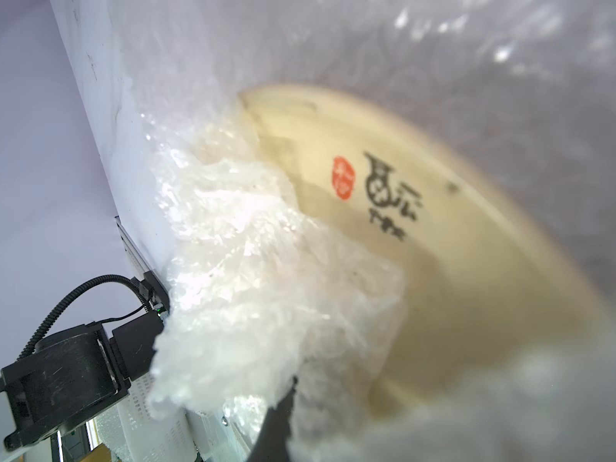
**Find the depth of pixel (392, 101). (Unit: inches) Leave out the unit.**
2.2

**Find the depth of pixel (7, 203). (Unit: inches) Leave out the unit.**
15.8

**Find the depth of pixel (34, 265). (Unit: inches) Leave out the unit.**
18.0

**Find the depth of pixel (344, 425). (Unit: inches) Leave out the unit.**
2.6

**Find the depth of pixel (115, 17). (Unit: inches) Leave out the unit.**
6.1

